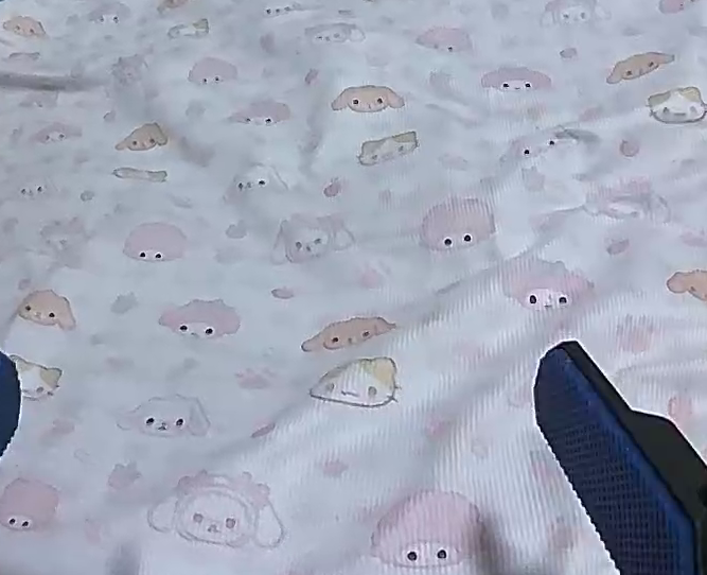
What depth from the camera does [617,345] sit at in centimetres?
22.7

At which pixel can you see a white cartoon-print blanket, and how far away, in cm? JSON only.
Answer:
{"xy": [384, 207], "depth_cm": 30.4}

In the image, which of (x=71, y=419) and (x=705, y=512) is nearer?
(x=705, y=512)

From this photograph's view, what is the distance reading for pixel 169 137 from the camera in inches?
14.89

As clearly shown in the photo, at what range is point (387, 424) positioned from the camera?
8.55 inches

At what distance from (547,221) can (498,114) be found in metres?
0.076

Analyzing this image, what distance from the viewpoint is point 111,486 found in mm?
219

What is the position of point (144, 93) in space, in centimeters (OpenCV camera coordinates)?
(-14.0, -12.8, 40.7)

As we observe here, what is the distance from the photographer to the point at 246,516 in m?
0.200

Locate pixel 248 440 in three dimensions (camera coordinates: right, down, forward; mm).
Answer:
(-35, 54, 222)

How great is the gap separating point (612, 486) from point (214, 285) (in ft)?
0.763

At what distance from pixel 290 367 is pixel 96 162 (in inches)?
8.30

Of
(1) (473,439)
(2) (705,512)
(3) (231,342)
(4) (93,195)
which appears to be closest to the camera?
(2) (705,512)

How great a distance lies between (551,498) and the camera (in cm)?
18.2

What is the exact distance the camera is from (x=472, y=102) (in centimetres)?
33.0

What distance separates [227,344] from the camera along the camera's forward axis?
0.273 metres

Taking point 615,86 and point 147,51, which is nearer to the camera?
point 615,86

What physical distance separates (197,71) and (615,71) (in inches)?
10.36
